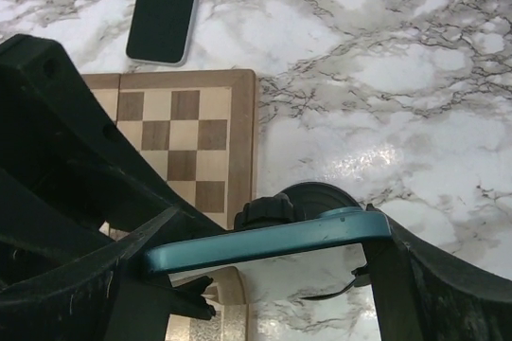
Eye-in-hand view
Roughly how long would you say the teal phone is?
Roughly 7.0 centimeters.
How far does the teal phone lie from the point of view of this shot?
Around 9.8 centimeters.
